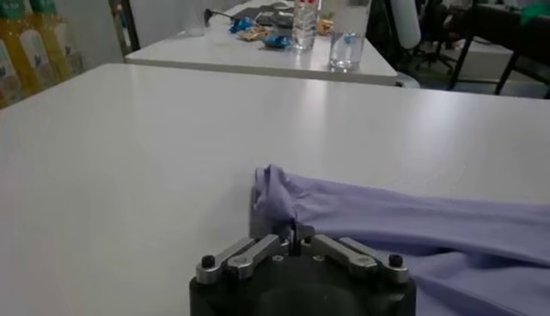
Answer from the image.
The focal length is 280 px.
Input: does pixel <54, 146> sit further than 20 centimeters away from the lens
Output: yep
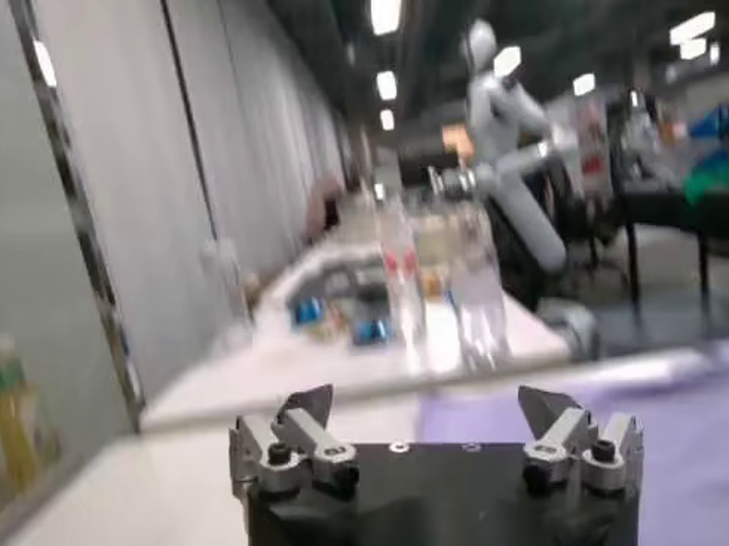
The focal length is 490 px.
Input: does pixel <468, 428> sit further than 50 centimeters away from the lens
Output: nope
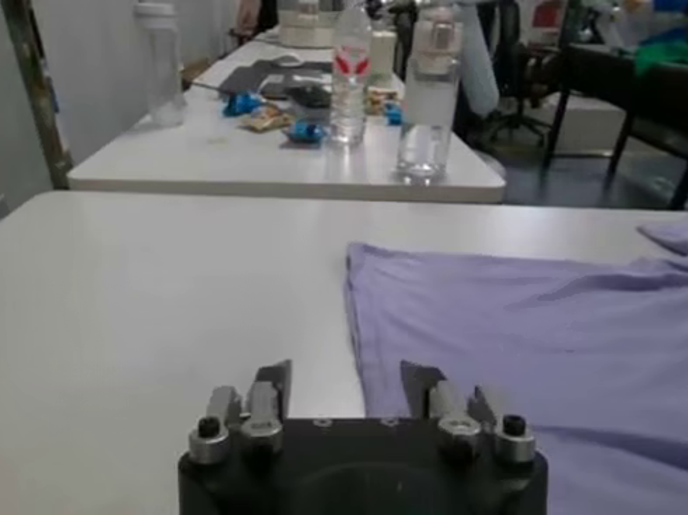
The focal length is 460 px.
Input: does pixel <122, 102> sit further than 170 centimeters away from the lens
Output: yep
